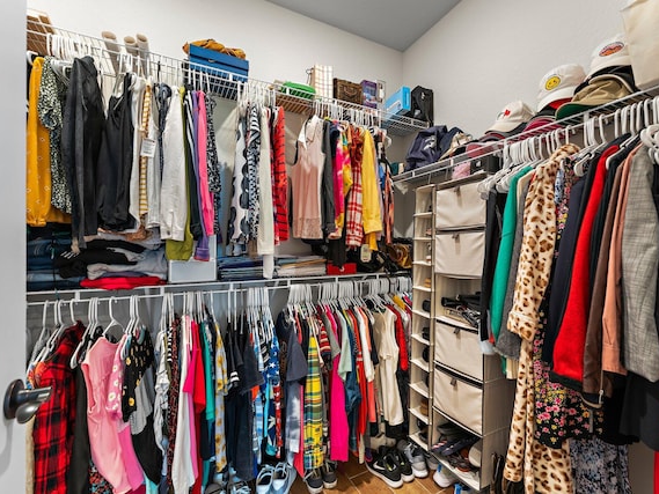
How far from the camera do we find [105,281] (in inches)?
56.1

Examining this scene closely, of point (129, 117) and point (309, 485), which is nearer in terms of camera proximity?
point (129, 117)

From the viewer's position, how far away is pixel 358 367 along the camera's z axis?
5.65 ft

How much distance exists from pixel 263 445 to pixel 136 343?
0.86m

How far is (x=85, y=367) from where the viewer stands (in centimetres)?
125

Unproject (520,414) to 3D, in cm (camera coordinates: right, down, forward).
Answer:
(69, 61, 105)

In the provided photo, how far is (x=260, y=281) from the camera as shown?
6.05 ft

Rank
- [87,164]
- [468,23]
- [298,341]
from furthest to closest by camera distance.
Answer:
[468,23] → [298,341] → [87,164]

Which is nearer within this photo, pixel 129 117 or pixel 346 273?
pixel 129 117

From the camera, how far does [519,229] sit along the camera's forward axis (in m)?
1.09

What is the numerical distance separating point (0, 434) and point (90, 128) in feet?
3.90

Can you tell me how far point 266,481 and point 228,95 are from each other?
217cm

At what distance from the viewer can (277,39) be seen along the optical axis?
81.9 inches

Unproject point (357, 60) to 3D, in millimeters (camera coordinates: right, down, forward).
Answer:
(227, -1480, 2350)

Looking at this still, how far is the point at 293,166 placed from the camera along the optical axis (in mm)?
1780

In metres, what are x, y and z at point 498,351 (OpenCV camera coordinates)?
(0.66, 0.41, 1.14)

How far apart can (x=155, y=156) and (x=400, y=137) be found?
6.16ft

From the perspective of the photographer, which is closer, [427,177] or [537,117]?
[537,117]

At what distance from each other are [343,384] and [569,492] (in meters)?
1.02

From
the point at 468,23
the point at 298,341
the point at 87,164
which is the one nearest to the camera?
the point at 87,164

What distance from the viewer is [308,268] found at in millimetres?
1891

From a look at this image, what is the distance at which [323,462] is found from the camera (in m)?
1.74

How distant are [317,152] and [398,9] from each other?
135 centimetres
